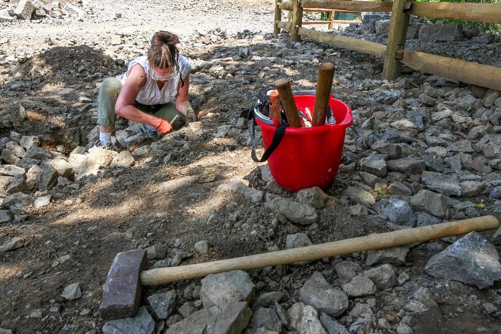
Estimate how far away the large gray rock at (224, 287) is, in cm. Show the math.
Opposite edges: (199, 292), (255, 285)
Real span: about 24.9 cm
Apparent span = sqrt((255 - 199)^2 + (292 - 285)^2) = 56 px
Focal length: about 390 px
Distance = focal length * real span / apparent span = 390 * 24.9 / 56 = 173.4 cm
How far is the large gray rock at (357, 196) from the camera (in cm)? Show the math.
Opposite edges: (344, 191), (375, 201)
Real span: about 20.6 cm
Apparent span = sqrt((375 - 344)^2 + (201 - 191)^2) = 33 px
Distance = focal length * real span / apparent span = 390 * 20.6 / 33 = 243.5 cm
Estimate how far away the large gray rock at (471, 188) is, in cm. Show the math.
Opposite edges: (459, 184), (485, 184)
Real span: about 17.3 cm
Apparent span = 485 - 459 = 26 px
Distance = focal length * real span / apparent span = 390 * 17.3 / 26 = 259.5 cm
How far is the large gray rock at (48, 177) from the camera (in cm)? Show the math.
Opposite edges: (45, 164), (45, 190)
Real span: about 21.4 cm
Apparent span = 190 - 164 = 26 px
Distance = focal length * real span / apparent span = 390 * 21.4 / 26 = 321.0 cm
